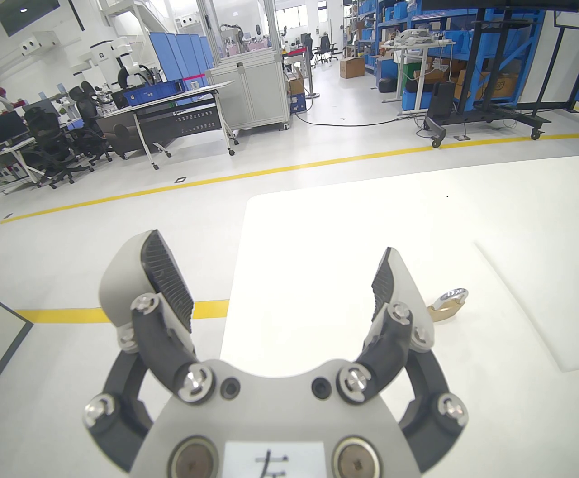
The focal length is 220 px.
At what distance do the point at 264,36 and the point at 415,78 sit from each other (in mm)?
1999

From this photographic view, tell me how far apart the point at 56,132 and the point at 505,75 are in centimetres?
665.9

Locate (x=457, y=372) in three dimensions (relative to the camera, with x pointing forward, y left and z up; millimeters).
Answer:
(223, -193, -146)

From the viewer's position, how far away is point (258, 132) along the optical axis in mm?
3397

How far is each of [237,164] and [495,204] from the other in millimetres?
2586

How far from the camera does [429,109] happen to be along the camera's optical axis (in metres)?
2.081

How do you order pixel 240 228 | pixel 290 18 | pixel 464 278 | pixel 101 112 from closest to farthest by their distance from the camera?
pixel 464 278 → pixel 240 228 → pixel 101 112 → pixel 290 18

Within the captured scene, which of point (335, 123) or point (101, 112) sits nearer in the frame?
point (335, 123)

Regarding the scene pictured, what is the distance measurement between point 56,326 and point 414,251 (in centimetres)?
202.6

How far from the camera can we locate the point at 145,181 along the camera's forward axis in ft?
9.296

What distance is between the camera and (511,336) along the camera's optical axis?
234mm

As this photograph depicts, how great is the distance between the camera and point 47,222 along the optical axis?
252.5 cm

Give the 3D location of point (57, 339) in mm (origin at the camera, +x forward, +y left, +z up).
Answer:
(1239, 1393, -620)

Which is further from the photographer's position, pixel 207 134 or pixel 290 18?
pixel 290 18

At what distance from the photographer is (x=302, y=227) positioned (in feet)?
1.388

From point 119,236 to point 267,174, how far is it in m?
1.555

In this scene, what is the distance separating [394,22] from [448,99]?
127.05 inches

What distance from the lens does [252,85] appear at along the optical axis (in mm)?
2953

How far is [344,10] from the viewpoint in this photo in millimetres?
5580

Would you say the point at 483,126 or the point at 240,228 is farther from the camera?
the point at 483,126

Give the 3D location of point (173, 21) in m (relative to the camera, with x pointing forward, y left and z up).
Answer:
(5.783, 3.123, 6.342)

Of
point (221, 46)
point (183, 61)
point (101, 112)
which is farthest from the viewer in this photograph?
point (183, 61)

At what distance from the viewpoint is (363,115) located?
10.106 feet
